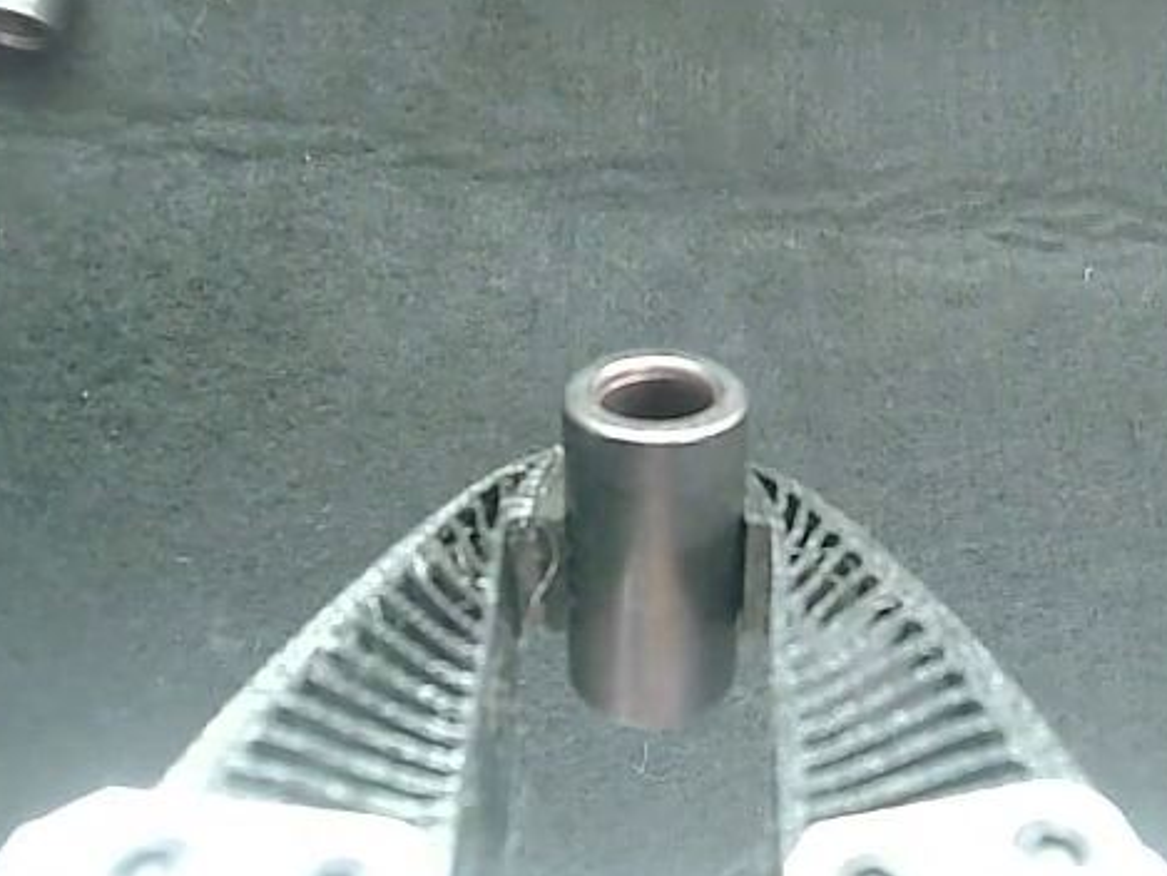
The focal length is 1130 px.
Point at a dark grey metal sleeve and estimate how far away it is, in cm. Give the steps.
Location: (655, 556)
Opposite edges: (651, 354), (651, 730)
Size in the image = 730 - 354 = 376 px
Physical size ~ 4.2 cm
Depth = focal length * physical size / size in the image = 1130 * 4.2 / 376 = 12.6 cm
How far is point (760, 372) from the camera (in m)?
0.248
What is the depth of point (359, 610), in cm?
9.9
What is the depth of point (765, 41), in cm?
27.3
